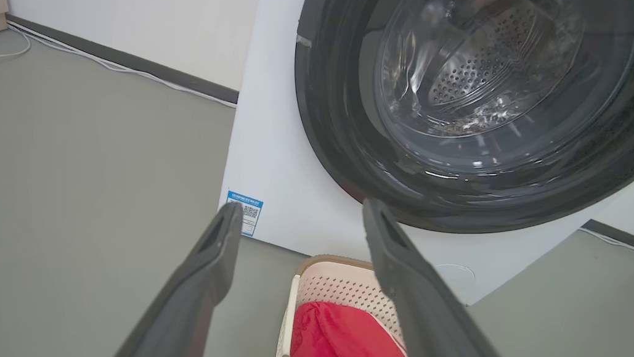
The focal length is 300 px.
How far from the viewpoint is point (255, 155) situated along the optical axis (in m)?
0.479

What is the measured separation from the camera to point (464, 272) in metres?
0.635

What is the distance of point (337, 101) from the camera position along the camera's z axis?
0.410 metres

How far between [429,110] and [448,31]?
0.357ft

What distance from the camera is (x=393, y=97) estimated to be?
438 mm

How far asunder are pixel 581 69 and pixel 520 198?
0.648 feet

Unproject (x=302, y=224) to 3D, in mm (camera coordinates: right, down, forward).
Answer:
(-28, 85, 568)

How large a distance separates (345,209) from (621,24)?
1.458 feet

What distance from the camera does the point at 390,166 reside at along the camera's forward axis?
481 millimetres

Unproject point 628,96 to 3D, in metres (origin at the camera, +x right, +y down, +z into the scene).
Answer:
(0.420, -0.111, 0.406)

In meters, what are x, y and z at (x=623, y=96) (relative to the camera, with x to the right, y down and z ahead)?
(0.417, -0.112, 0.410)

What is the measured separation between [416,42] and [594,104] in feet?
0.906

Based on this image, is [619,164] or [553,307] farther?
[553,307]

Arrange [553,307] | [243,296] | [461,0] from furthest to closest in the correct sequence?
[553,307]
[243,296]
[461,0]

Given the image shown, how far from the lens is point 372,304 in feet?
1.823

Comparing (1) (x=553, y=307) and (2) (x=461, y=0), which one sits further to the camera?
(1) (x=553, y=307)

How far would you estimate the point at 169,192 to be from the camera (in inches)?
25.61

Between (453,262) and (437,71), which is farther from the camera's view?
(453,262)

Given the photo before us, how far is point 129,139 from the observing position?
72.0 centimetres

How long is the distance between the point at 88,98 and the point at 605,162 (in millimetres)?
1079

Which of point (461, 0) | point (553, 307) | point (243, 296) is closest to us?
point (461, 0)

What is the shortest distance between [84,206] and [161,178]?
15.6cm

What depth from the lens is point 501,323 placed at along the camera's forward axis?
72.7cm
